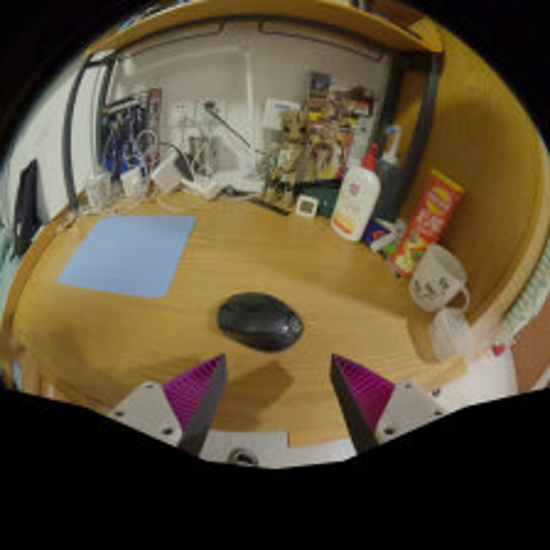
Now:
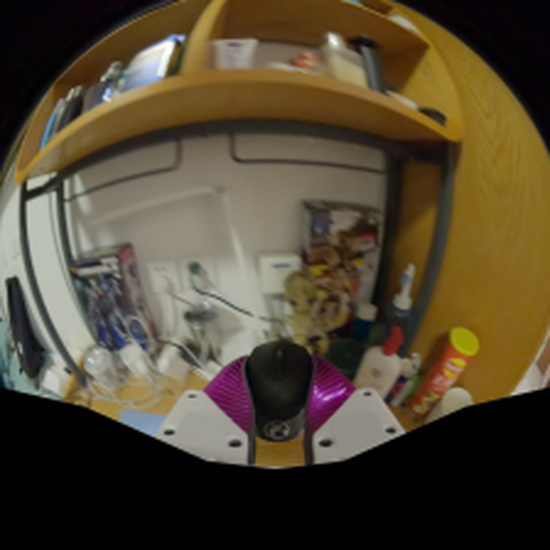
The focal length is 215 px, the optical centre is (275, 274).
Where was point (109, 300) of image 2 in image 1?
[128, 128]
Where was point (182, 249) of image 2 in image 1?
[203, 91]
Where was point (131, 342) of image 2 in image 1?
[134, 167]
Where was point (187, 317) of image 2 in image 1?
[191, 139]
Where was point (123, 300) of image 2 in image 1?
[141, 126]
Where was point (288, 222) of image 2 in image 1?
[296, 83]
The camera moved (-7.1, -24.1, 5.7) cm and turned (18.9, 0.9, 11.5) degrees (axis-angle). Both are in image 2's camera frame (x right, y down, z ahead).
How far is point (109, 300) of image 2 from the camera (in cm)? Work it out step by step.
In image 1: (128, 128)
Lens distortion: too large to triangulate
Estimated depth: about 40.3 cm
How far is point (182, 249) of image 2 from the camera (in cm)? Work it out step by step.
In image 1: (203, 91)
Lens distortion: too large to triangulate
Estimated depth: about 47.3 cm
